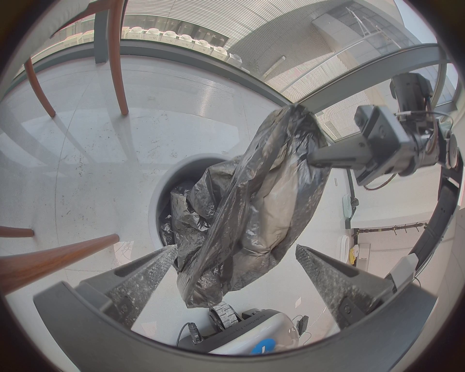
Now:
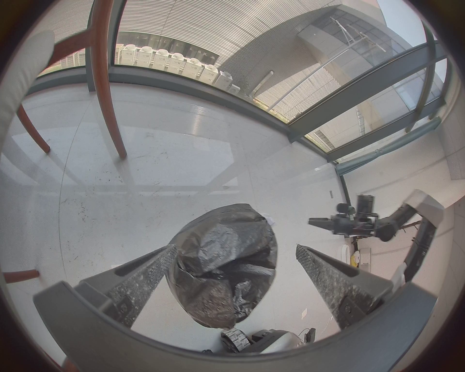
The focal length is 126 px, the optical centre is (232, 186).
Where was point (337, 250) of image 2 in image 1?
[337, 240]
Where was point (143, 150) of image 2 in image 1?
[145, 112]
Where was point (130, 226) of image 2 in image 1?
[125, 181]
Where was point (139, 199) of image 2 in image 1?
[136, 156]
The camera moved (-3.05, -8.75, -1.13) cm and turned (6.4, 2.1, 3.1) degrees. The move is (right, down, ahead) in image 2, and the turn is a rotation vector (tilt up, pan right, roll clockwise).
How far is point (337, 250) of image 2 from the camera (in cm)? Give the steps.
Same point in image 1: (337, 240)
Lens distortion: too large to triangulate
Depth ≈ 125.3 cm
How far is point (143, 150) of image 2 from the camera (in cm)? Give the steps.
Same point in image 1: (145, 112)
Lens distortion: too large to triangulate
Depth ≈ 42.1 cm
